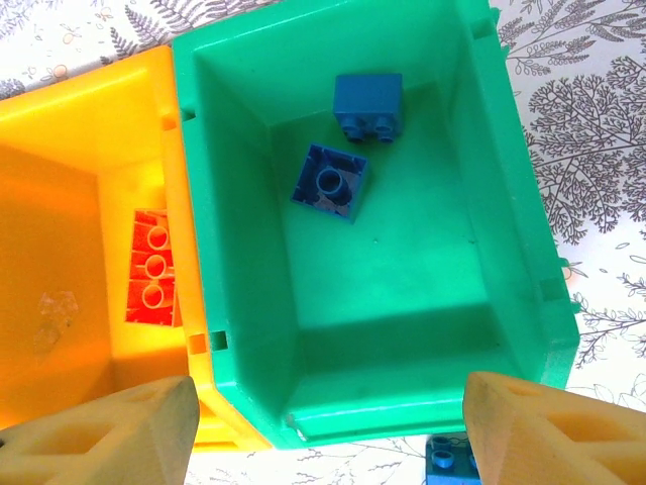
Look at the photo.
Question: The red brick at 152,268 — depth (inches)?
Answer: 8.4 inches.

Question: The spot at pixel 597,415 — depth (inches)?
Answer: 2.7 inches.

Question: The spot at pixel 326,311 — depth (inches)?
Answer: 8.3 inches.

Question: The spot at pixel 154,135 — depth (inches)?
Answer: 8.4 inches.

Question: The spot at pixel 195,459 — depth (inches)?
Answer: 8.9 inches.

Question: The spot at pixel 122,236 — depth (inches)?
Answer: 9.7 inches.

